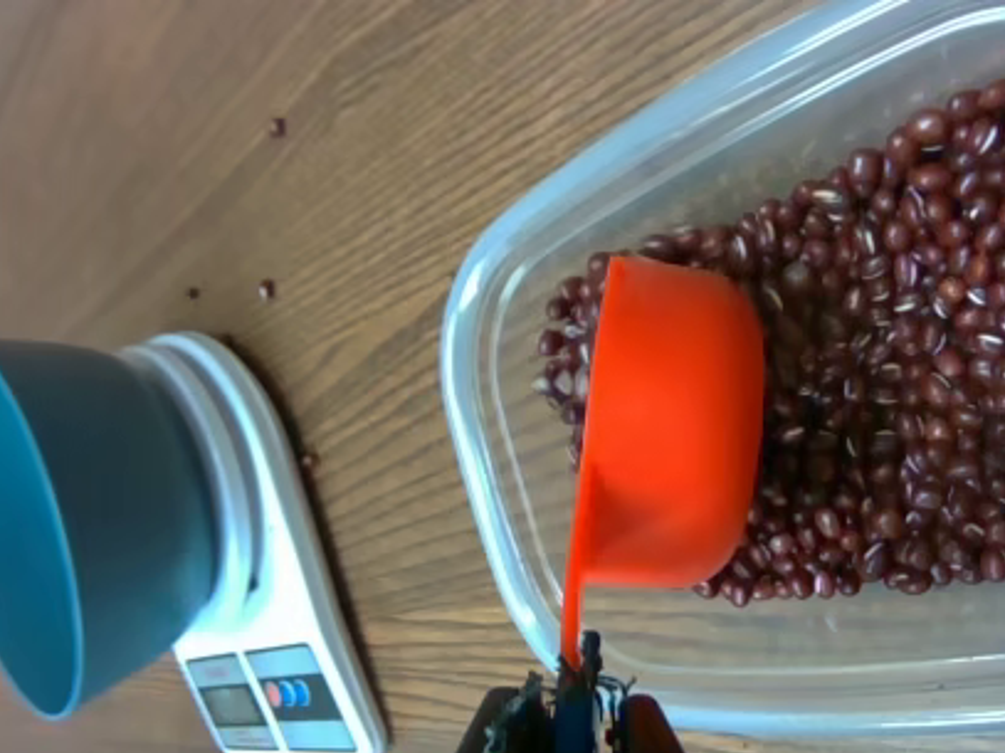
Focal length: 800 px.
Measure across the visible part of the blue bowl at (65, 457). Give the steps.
True span ≈ 13.7 cm
Opposite edges: (29, 344), (124, 677)
Span in pixels = √((124 − 29)² + (677 − 344)²) = 346 px
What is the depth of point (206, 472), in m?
0.340
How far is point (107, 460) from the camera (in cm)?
30.1
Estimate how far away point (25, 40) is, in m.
0.477
